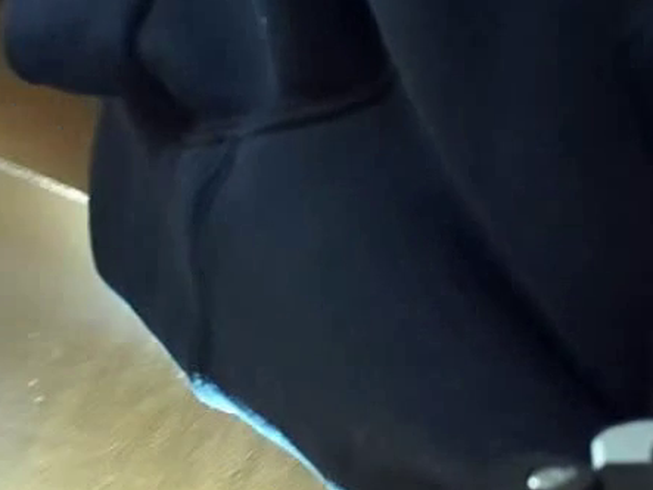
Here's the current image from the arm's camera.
closer one? the spot at pixel (263, 313) / the hoodie at pixel (478, 158) Answer: The hoodie at pixel (478, 158)
What's the depth to the spot at pixel (497, 3)? Measure in centimeters. Answer: Approximately 16.0 centimeters
When you look at this photo, can you tell me which of the two, the spot at pixel (226, 214) or the spot at pixel (14, 301), is positioned farther away from the camera that took it? Answer: The spot at pixel (14, 301)
